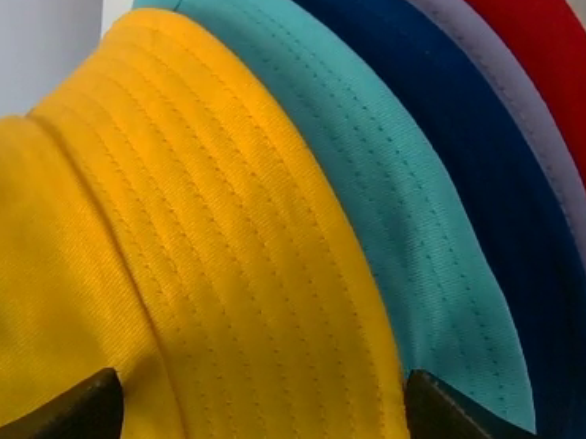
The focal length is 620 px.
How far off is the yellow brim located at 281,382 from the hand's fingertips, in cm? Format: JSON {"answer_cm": 1.1}
